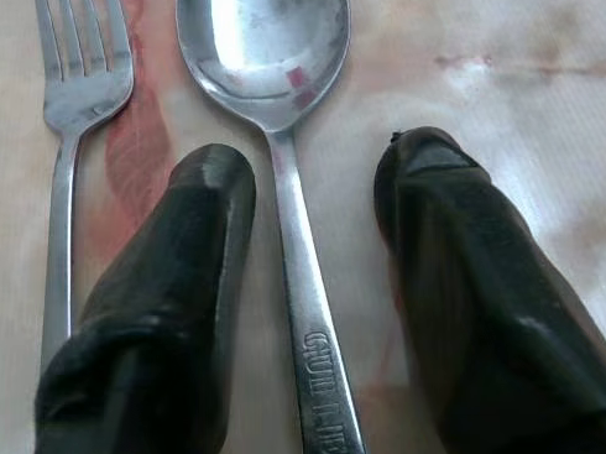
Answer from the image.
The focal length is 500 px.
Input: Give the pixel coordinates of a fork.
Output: (73, 105)
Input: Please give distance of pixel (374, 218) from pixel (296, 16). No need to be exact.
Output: The distance is about 5 cm.
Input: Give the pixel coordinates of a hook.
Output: I don't see any hook in this image.
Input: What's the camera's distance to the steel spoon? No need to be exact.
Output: The depth is 11 cm.
